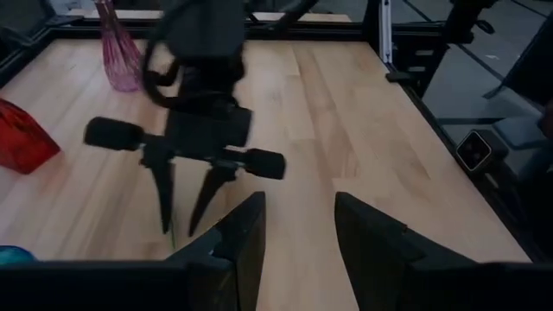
### what sideways move puts the gripper in line with the red vase seen at (28, 146) in m? A rough figure will do.
Left 0.33m

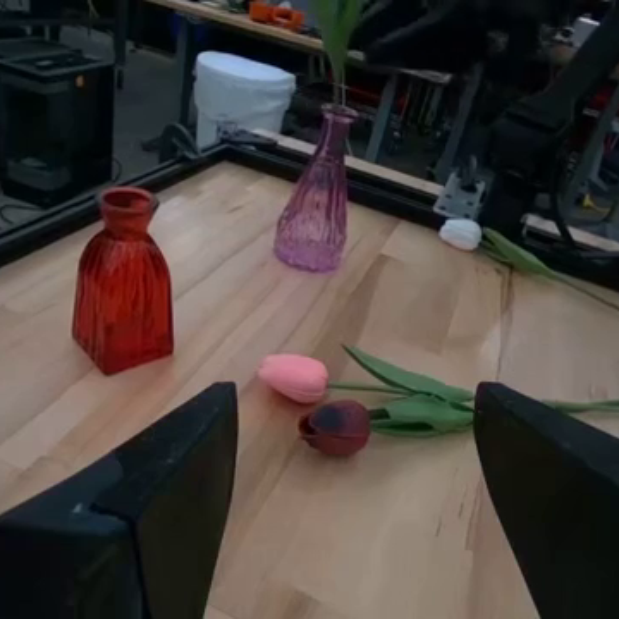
### what sideways move puts the gripper in line with the red vase seen at (122, 327) in m? A rough figure will do.
Left 0.13m

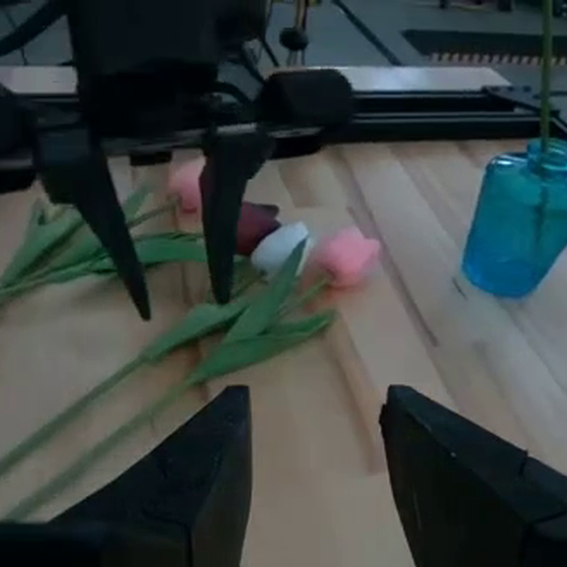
### what sideways move puts the gripper in line with the stem seen at (42, 497) in m? A rough figure will do.
Left 0.11m

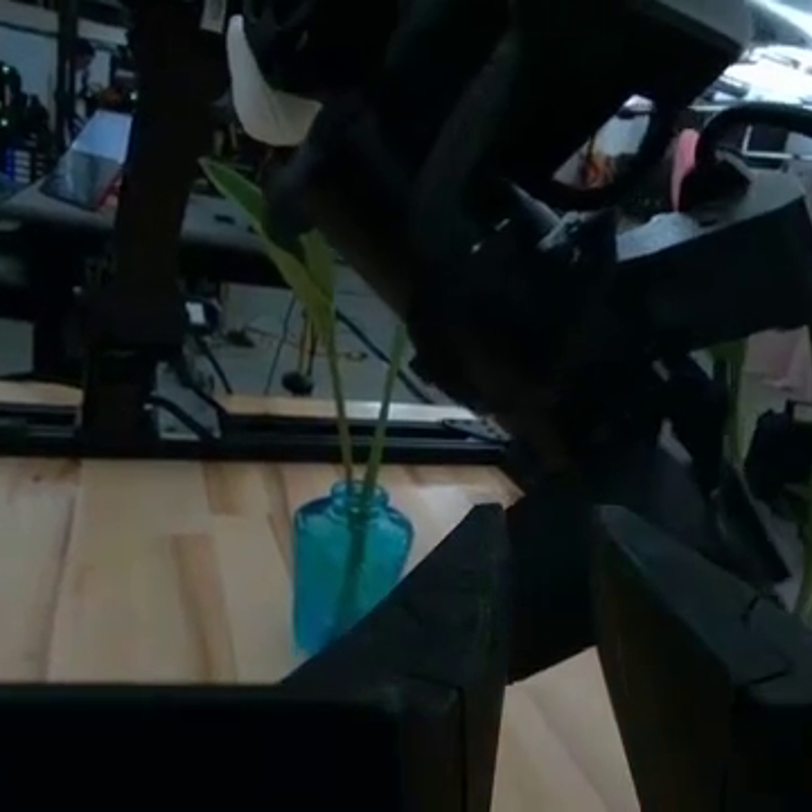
### what sideways move puts the gripper in line with the blue vase seen at (325, 519) in m? A rough figure will do.
Left 0.10m

